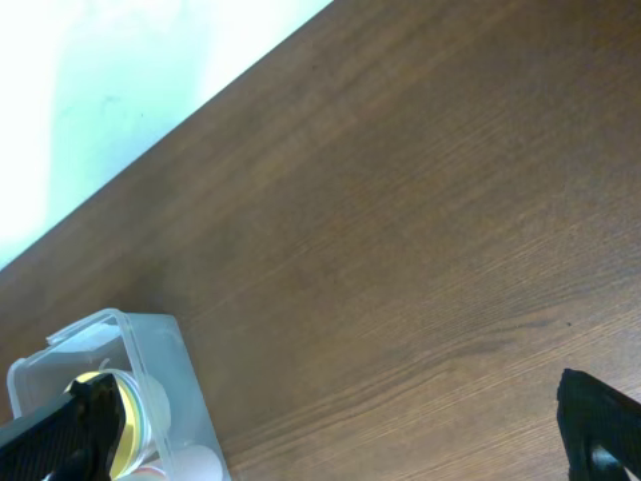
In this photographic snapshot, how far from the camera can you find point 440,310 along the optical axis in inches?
16.58

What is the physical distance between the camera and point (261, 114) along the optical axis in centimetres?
52.7

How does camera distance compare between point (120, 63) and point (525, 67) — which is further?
point (120, 63)

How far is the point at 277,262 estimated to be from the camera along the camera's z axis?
496mm

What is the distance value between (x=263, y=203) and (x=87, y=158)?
245 mm

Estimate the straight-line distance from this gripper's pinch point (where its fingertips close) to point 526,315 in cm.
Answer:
35.2

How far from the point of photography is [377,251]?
0.452 meters

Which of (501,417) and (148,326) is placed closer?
(501,417)

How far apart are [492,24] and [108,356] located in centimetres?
58.2

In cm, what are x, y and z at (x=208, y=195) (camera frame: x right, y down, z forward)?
(-13.9, -5.6, 54.4)

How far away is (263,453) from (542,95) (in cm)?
46.7

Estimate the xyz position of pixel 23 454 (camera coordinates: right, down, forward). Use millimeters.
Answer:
(-46, 33, 68)

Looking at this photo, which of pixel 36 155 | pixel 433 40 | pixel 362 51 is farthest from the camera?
pixel 36 155

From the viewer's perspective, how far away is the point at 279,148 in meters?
0.512

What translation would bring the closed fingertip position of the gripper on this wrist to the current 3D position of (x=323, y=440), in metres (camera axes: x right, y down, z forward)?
(0.002, 0.174, 0.356)

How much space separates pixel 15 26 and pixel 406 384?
1.589 feet

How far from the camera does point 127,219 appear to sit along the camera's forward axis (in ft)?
1.941

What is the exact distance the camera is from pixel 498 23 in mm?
430

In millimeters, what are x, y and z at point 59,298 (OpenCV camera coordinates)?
(-373, 83, 624)

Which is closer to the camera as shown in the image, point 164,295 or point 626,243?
point 626,243

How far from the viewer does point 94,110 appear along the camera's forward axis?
1.631 feet

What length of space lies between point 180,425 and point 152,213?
27.2cm

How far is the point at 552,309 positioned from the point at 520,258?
0.053 meters

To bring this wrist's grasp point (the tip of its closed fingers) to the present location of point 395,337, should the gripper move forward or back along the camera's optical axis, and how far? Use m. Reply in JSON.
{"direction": "forward", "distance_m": 0.340}

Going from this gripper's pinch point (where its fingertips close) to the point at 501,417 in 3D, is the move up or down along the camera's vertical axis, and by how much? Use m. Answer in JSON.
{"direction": "down", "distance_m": 0.127}

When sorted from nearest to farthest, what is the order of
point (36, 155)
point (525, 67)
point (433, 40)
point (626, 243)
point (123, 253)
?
point (626, 243) → point (525, 67) → point (433, 40) → point (36, 155) → point (123, 253)

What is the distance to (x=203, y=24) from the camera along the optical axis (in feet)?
1.525
